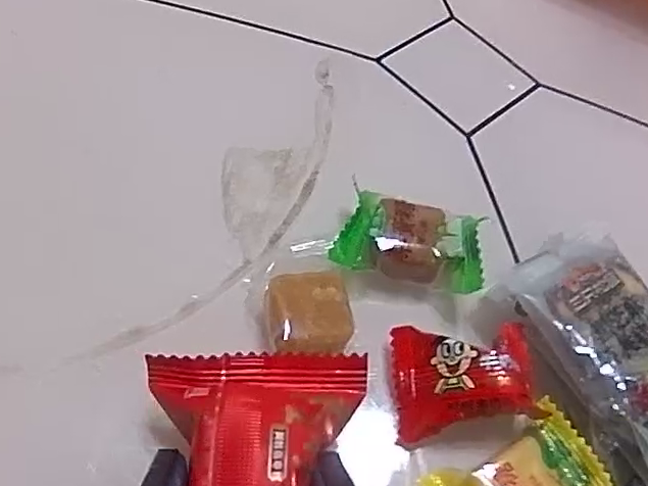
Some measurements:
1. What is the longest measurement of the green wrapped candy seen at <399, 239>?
Around 1.6 inches, longest side.
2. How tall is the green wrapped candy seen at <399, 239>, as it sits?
It stands 0.7 inches high.
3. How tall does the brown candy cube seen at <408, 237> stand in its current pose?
I'd say 0.7 inches.
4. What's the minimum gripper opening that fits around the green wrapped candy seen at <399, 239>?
Approximately 0.9 inches.
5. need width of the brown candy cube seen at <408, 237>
Best guess: 0.7 inches.
